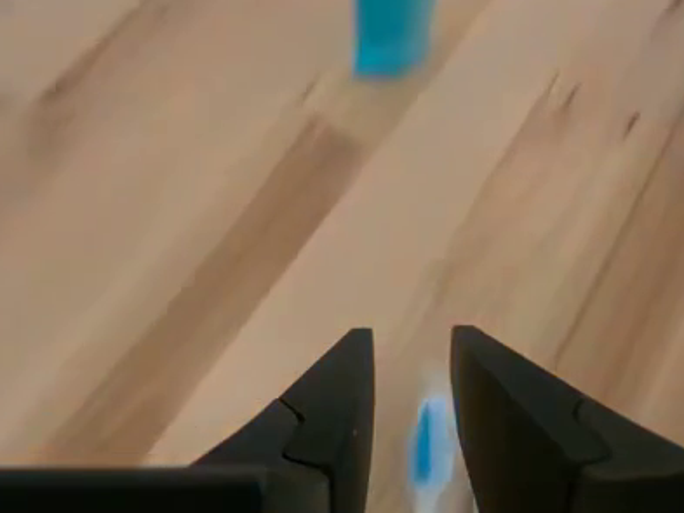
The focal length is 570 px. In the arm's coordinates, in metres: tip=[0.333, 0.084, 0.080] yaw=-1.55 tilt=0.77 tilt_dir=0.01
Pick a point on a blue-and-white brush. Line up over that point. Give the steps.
Blue-and-white brush: at (425, 442)
Going straight down, the gripper lands at: (394, 406)
Gap right in the image ≈ 0.010 m
Gap up in the image ≈ -0.012 m
Image right, in the arm's axes = (cos(yaw), sin(yaw)) = (cos(-1.55), sin(-1.55)) = (0.021, -1.000)
Image up, in the arm's axes = (-sin(yaw), cos(yaw)) = (1.000, 0.021)
Move = gap right × image right + gap up × image up = 0.010 × (0.021, -1.000) + (-0.012) × (1.000, 0.021) = (-0.012, -0.010) m
Goal = tip + move = (0.333, 0.084) + (-0.012, -0.010) = (0.321, 0.074) m
Distance to move = √((-0.012)² + (-0.010)²) = 0.016 m
Already lined up (within 0.02 m)? 0.016 < 0.02, so yes
